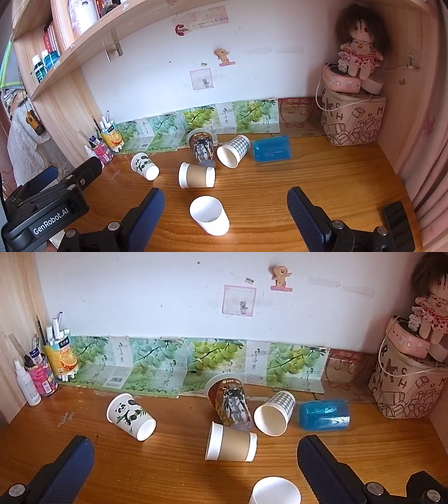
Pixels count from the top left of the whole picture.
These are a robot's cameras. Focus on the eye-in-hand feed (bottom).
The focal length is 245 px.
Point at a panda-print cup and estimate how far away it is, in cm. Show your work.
Position in the image: (131, 417)
Edges: (112, 399), (149, 437)
Span in the image = √((149 − 112)² + (437 − 399)²) = 53 px
True span ≈ 10.7 cm
Depth = focal length × true span ÷ span in the image = 245 × 10.7 ÷ 53 = 49.5 cm
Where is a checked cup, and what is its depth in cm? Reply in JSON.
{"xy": [274, 412], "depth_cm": 46.4}
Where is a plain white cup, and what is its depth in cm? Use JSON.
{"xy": [273, 503], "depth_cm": 29.2}
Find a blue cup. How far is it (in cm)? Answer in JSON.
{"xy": [324, 414], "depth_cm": 44.8}
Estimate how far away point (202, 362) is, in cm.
65.1
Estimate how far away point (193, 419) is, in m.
0.53
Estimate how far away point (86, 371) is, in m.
0.69
